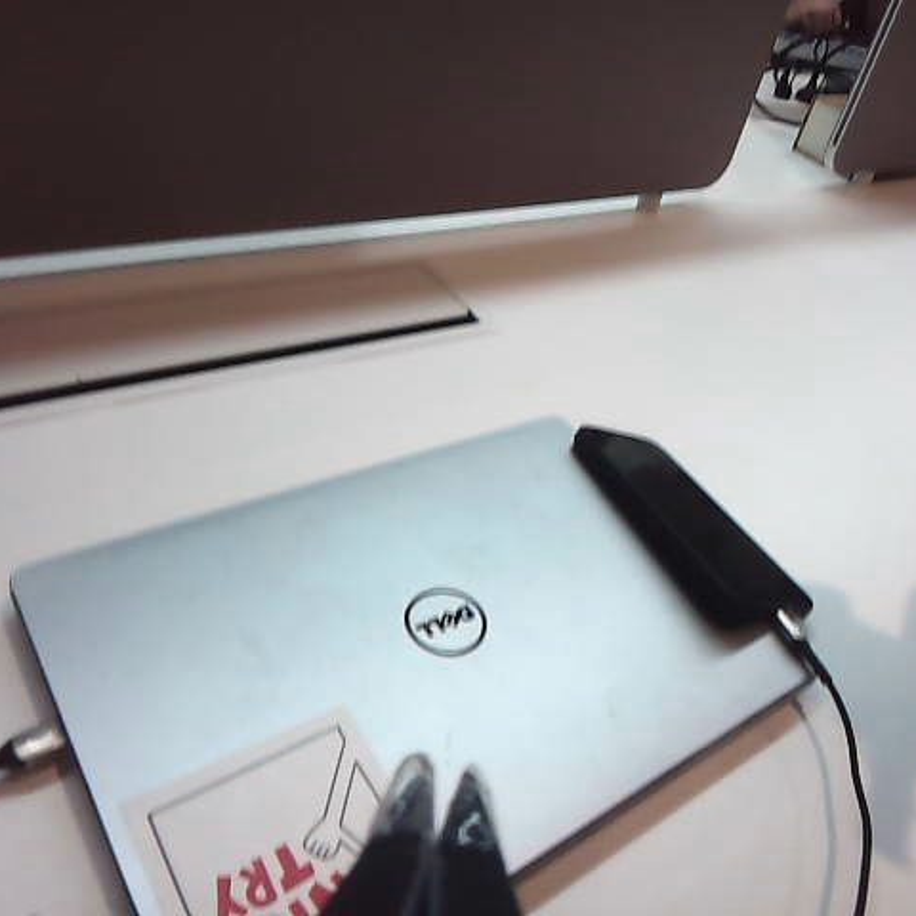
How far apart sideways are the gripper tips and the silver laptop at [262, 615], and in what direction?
113 mm to the left
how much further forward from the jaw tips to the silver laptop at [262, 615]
246 mm
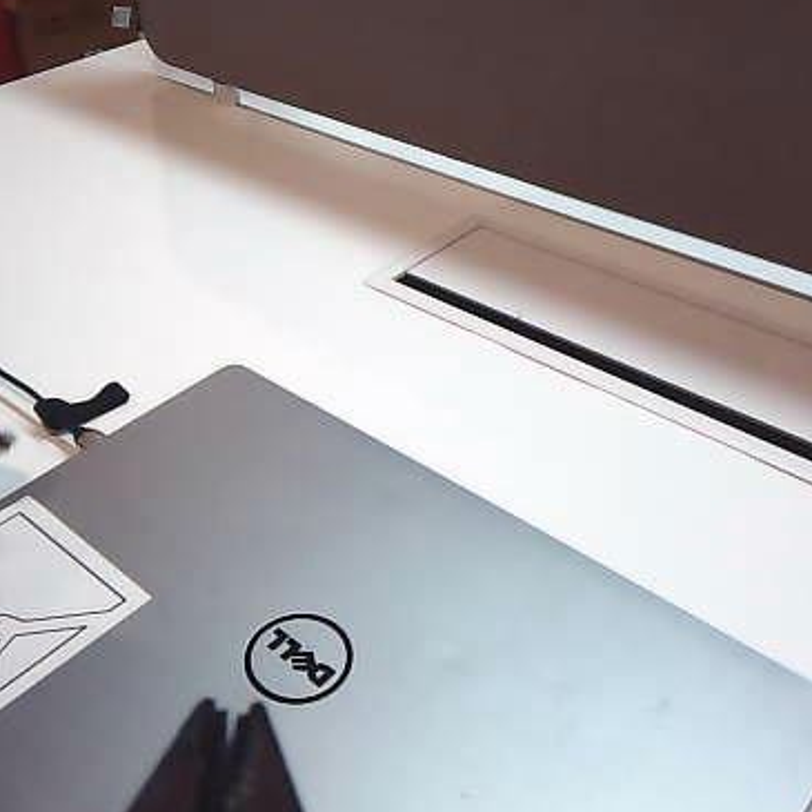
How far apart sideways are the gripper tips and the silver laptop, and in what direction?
61 mm to the right
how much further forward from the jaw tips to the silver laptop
174 mm
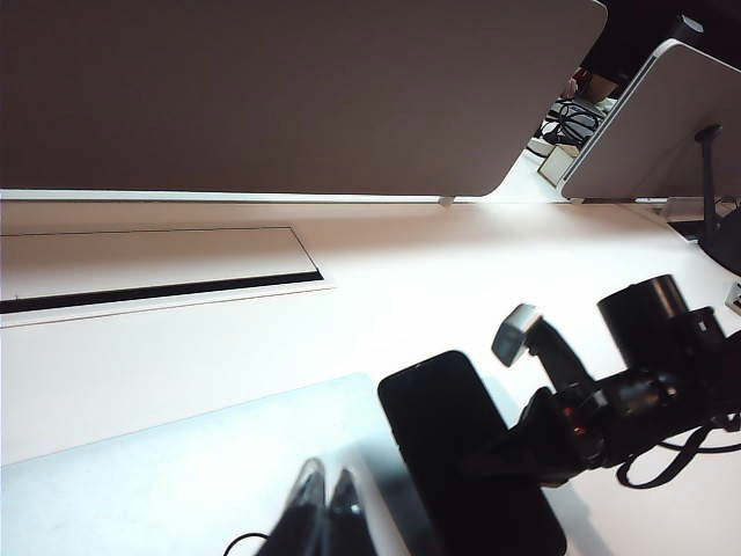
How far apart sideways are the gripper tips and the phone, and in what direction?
52 mm to the right
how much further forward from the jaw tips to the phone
246 mm
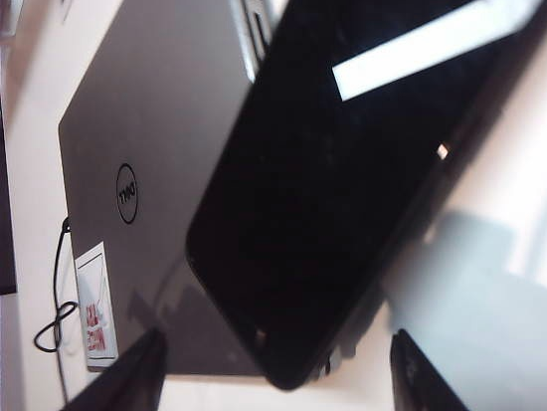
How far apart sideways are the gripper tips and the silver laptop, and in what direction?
92 mm to the left
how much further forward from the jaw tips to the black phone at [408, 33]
64 mm
